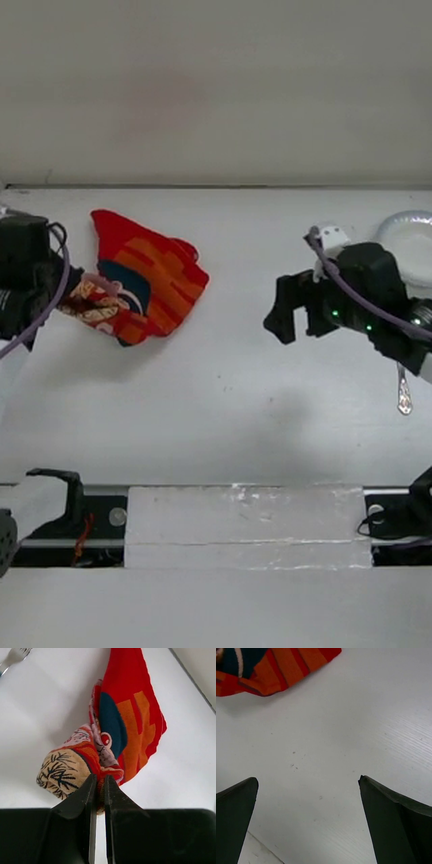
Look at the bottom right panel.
The arm's lateral step to align the jaws with the red cartoon-print placemat at pixel column 259, row 670 is 10.2cm left.
The approach depth from the fingertips to the red cartoon-print placemat at pixel column 259, row 670 is about 27.5cm.
